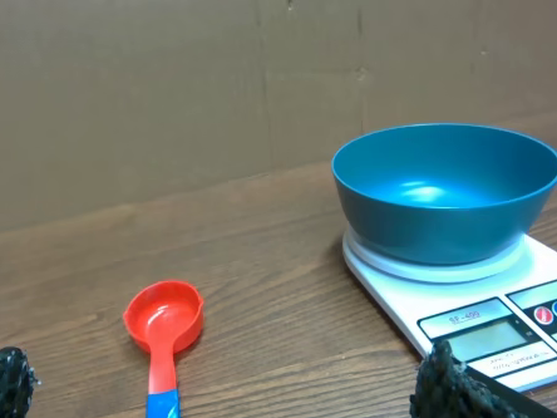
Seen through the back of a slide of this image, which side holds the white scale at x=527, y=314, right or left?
left
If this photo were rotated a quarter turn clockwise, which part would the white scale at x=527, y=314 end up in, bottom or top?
bottom
